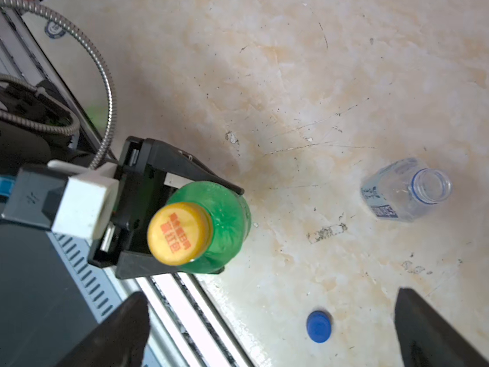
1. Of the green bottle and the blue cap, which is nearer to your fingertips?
The green bottle
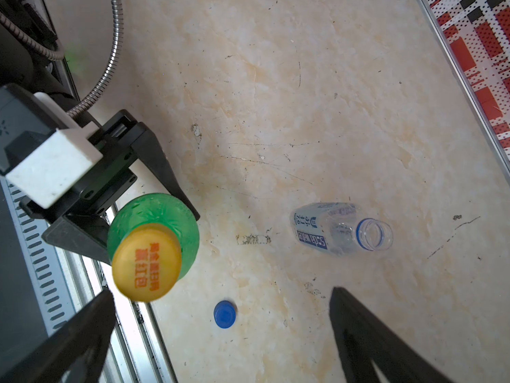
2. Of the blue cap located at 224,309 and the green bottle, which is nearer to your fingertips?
The green bottle
